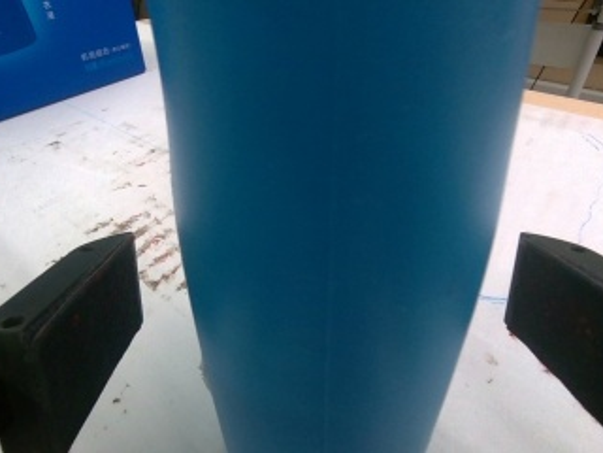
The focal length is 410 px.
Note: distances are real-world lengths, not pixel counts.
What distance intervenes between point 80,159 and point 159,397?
17.8 cm

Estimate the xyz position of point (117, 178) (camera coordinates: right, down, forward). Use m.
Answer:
(-0.108, -0.028, 0.237)

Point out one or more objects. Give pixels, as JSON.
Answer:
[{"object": "upright blue bottle", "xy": [338, 218]}]

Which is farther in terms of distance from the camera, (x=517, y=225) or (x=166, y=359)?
(x=517, y=225)

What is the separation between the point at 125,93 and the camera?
33.3cm

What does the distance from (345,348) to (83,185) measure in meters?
0.22

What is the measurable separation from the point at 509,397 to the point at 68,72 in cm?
36.2

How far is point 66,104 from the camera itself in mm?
318

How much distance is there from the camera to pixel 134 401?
136mm

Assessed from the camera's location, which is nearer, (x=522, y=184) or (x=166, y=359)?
(x=166, y=359)

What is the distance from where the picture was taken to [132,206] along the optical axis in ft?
0.71

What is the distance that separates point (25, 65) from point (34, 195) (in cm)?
13.4

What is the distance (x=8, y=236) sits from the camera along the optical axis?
0.20 meters

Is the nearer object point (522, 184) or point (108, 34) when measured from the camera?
point (522, 184)

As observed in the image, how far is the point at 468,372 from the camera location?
152 millimetres

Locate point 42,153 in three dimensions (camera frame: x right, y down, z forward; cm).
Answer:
(-17.0, -4.8, 25.9)

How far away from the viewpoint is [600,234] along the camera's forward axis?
0.20 m

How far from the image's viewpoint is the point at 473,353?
15.7 cm
